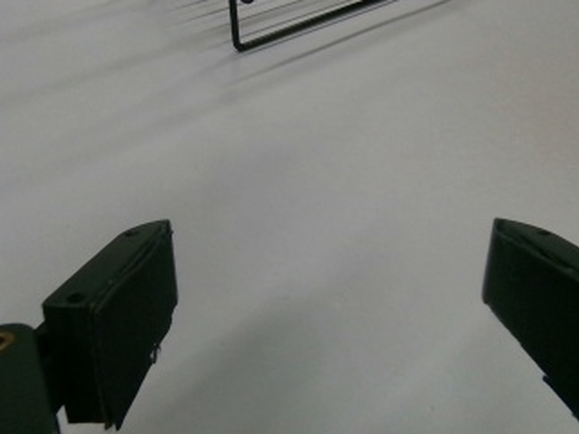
Determine the additional camera distance of the point at (473, 26) over the point at (418, 85). Report lengths in cm. Tell me briefly.
Depth difference is 4.3 cm.

What distance separates the rack at pixel (303, 22) from the camera in cm? Tell me briefly.
The depth is 26.6 cm.

How far does the camera sit from the point at (156, 404) in cm? Tell me briefly.
Around 12.7 cm.

